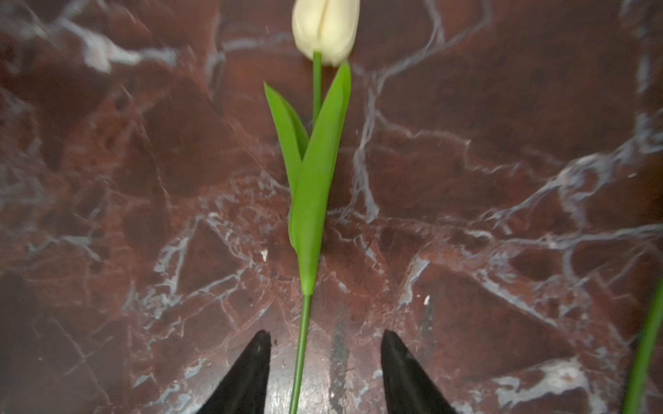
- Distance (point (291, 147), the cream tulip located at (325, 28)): 6 centimetres
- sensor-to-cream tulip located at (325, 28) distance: 13 centimetres
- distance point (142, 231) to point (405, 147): 18 centimetres
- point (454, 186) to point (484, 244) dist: 4 centimetres
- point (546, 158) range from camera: 14 centimetres
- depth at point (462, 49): 14 centimetres
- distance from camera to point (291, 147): 13 centimetres
